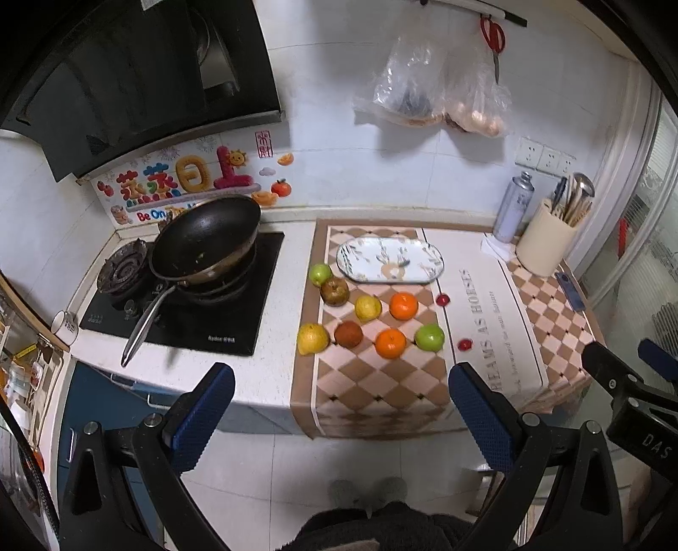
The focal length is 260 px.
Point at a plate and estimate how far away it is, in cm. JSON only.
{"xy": [363, 259], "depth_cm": 66.9}
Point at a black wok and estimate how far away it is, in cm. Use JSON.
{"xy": [206, 242], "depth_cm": 64.8}
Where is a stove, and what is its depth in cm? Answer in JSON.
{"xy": [189, 322], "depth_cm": 55.6}
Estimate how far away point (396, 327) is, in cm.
54.6
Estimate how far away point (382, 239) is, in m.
0.69
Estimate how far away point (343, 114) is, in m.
0.54
